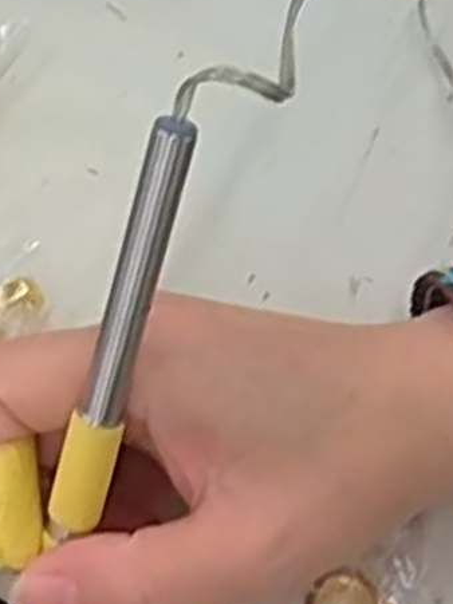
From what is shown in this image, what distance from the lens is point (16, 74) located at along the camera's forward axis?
0.36 metres

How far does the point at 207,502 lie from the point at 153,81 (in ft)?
0.60

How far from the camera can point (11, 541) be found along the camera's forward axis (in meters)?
0.22

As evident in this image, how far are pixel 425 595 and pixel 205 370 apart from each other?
96mm

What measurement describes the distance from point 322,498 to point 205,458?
26 mm

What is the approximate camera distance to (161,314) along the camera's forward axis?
227mm

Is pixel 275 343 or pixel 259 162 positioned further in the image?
pixel 259 162

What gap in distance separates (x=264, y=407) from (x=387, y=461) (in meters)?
0.03

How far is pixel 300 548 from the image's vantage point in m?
0.23

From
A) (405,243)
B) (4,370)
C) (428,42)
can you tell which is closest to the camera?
(4,370)

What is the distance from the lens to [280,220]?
1.106 ft

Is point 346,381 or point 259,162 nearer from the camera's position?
point 346,381

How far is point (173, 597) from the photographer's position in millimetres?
216

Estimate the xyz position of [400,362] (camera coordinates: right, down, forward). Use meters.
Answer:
(0.040, 0.013, 0.249)

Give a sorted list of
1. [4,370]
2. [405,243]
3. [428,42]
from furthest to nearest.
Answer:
1. [428,42]
2. [405,243]
3. [4,370]

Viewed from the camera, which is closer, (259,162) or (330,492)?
(330,492)

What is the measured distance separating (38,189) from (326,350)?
0.438 feet

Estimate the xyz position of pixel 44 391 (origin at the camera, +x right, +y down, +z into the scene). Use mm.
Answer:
(-39, 19, 220)

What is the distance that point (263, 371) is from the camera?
0.751 feet

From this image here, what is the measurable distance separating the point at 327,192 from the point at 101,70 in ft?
0.30

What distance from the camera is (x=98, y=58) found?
36.7 centimetres

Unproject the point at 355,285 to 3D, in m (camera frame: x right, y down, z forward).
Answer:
(0.039, -0.005, 0.323)

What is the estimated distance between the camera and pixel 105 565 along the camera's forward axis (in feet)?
0.71
